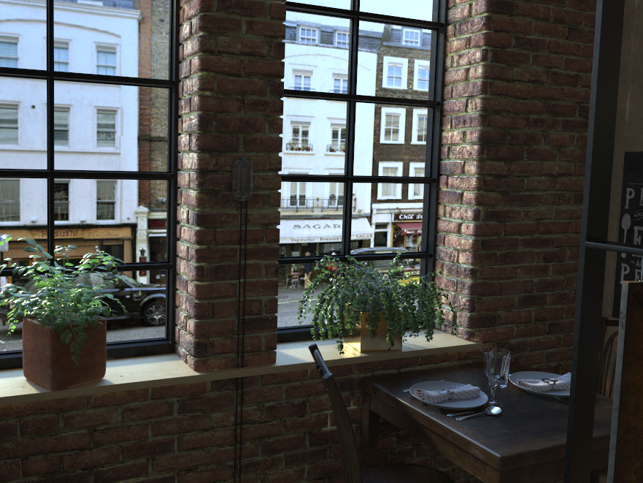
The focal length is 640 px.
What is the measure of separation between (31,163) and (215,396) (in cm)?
104

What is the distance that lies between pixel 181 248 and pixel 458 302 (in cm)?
125

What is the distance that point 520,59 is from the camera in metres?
2.77

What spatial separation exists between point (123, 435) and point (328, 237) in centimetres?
115

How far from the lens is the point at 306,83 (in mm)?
2624

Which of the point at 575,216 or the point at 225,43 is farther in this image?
the point at 575,216

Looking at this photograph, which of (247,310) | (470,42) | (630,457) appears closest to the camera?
(630,457)

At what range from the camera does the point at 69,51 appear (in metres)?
2.17

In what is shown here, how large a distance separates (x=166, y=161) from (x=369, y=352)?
1087 mm

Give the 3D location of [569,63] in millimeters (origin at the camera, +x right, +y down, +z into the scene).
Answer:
(1080, -778, 2902)

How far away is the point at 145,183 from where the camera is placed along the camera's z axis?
92.6 inches

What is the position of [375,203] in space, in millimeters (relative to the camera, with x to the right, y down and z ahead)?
(235, -167, 2852)

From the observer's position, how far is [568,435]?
1153 mm

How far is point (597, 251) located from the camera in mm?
1125

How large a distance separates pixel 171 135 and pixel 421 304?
1.17 meters

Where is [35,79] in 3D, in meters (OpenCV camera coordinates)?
(-0.99, -0.56, 2.13)

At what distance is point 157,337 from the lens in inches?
96.3

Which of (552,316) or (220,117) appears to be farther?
(552,316)

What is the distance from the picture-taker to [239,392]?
2.33 m

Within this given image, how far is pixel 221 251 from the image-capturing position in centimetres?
222

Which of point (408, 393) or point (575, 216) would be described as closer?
point (408, 393)

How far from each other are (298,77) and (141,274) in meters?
1.01

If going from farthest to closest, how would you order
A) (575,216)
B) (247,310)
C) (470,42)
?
(575,216) → (470,42) → (247,310)
